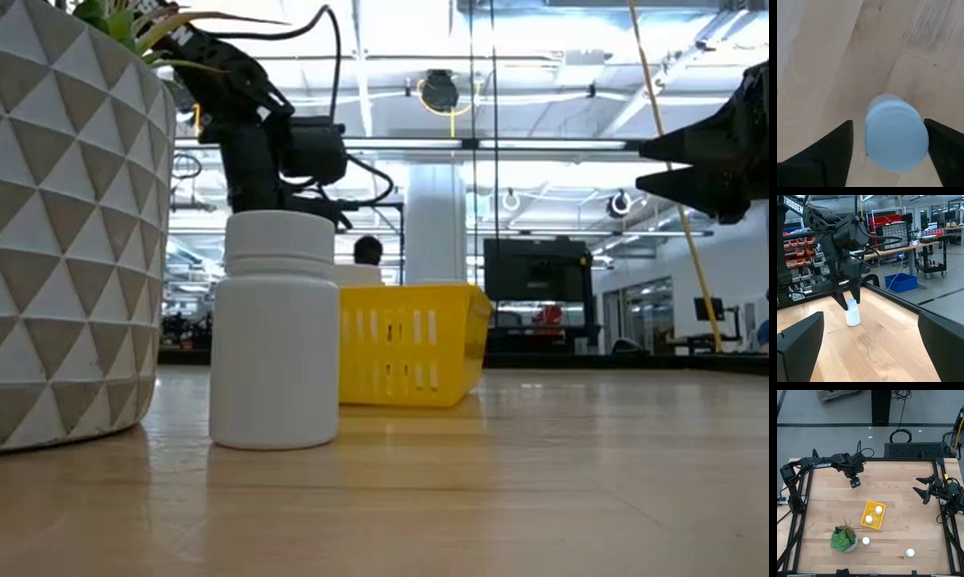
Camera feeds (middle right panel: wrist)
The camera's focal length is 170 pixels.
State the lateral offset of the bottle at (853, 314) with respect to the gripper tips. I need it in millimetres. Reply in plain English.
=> Compared with the fingertips, the bottle at (853, 314) sits off to the side by 14 millimetres left.
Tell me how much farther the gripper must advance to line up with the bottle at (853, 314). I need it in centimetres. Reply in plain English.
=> Moving straight along its axis, the tool tip reaches the level of the bottle at (853, 314) after 32.7 centimetres.
